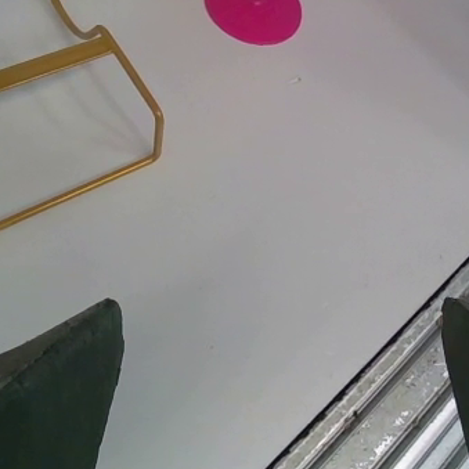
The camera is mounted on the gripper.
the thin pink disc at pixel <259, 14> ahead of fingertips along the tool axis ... 31.1 centimetres
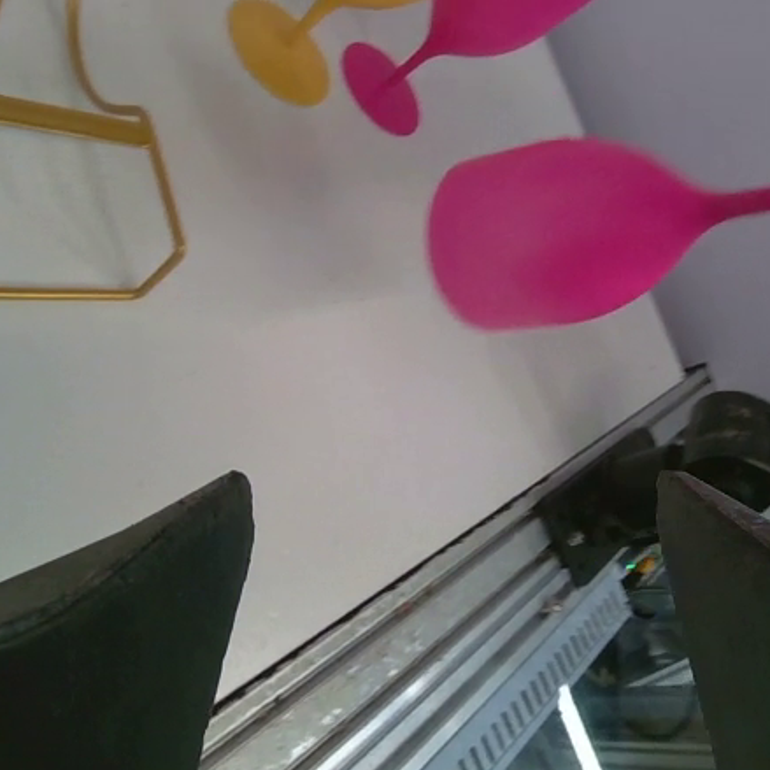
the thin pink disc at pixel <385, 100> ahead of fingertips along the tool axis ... 41.8 centimetres
